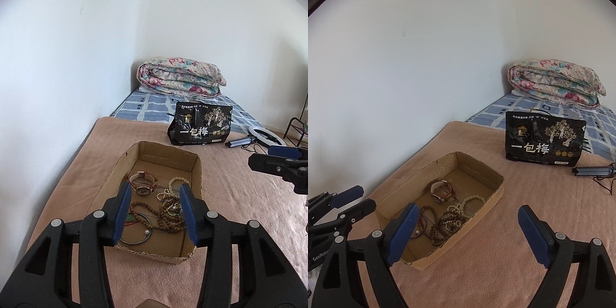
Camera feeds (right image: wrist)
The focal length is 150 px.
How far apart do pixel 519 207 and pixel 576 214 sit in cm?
15.0

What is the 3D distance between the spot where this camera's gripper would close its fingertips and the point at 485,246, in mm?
175

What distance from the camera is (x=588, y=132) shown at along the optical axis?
51.1 cm

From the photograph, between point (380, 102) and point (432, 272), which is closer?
point (432, 272)

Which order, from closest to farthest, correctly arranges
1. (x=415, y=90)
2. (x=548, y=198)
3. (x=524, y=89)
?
(x=548, y=198), (x=415, y=90), (x=524, y=89)

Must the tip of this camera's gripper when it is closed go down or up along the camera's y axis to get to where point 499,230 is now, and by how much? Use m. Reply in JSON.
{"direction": "down", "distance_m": 0.109}

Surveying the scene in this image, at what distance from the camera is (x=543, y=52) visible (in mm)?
970

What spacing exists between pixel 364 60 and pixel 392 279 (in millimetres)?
465

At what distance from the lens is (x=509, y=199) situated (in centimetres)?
31.7

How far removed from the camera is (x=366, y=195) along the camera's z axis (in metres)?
0.393

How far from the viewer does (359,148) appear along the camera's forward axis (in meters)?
0.352

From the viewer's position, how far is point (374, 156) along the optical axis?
15.74 inches

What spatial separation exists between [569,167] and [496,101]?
0.707 metres

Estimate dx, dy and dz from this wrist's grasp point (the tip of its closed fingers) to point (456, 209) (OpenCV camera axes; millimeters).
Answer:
(-20, 79, 185)

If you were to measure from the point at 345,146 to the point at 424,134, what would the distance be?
0.991ft

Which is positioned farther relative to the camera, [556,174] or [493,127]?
[493,127]

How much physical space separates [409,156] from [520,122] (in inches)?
15.49

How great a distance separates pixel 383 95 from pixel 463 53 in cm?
44.5

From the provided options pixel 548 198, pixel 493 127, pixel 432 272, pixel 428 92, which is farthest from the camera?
pixel 493 127

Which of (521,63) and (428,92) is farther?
(521,63)

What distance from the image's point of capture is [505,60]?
3.072 feet

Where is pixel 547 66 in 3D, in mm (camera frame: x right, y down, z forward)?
(556, -600, 723)

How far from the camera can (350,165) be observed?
33.6cm

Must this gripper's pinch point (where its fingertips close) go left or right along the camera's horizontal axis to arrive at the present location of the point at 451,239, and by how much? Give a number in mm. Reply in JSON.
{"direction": "left", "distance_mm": 24}

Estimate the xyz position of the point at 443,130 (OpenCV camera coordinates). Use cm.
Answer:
(-7.9, -10.1, 60.8)

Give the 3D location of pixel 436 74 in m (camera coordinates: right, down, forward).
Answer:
(-0.100, -0.316, 0.511)

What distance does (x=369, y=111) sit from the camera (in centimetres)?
34.9
